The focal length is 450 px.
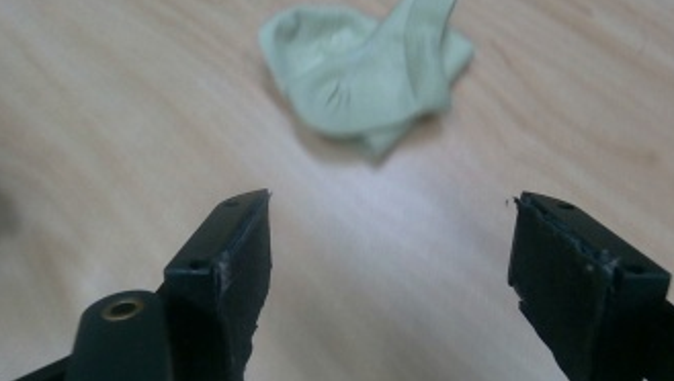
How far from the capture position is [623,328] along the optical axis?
6.7 cm

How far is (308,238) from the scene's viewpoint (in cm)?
18.8

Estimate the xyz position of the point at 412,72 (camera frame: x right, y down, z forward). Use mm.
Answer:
(35, -55, 208)

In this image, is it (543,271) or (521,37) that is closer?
(543,271)

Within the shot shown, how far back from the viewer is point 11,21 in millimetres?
249

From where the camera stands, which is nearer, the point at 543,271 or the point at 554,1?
the point at 543,271

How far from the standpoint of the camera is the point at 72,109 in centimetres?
22.1

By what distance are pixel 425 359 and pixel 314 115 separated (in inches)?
4.42

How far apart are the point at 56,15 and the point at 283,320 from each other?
214 mm

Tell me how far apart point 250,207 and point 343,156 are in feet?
0.389

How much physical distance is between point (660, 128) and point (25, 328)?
0.293 meters

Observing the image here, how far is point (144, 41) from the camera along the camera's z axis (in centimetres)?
24.0

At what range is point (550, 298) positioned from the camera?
0.267 feet

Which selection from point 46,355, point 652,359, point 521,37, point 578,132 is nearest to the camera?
point 652,359

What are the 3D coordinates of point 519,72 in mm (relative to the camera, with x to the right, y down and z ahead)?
(94, -60, 227)

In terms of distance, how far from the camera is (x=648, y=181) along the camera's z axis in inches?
7.80

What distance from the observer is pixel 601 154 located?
0.205m

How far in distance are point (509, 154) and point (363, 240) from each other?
8.0 centimetres

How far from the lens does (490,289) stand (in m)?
0.177

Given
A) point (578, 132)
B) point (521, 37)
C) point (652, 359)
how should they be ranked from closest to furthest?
1. point (652, 359)
2. point (578, 132)
3. point (521, 37)

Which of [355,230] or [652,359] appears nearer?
[652,359]

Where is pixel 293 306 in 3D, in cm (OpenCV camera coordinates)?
(-1.7, 4.6, 17.5)

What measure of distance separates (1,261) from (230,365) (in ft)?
0.546
